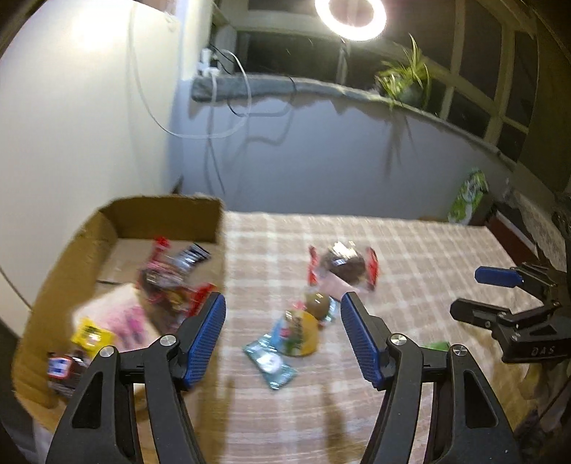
Give a pixel on a teal packet, and its distance along the optical axis in centimeters.
x=270, y=360, 17 centimeters

Given pixel x=218, y=54 and the brown ball located at x=319, y=303, return the one closer to the camera.
brown ball located at x=319, y=303

How far off is the plant from whoever took this picture? Measure in centimeters. Digits only.
53

Okay, pixel x=313, y=352 versus the cardboard box located at x=167, y=217: which one's closer to the camera?
pixel x=313, y=352

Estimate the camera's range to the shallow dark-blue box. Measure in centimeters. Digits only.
Can't see any shallow dark-blue box.

Seen from the camera, which is farther off, pixel x=213, y=60 or pixel x=310, y=265?
pixel x=213, y=60

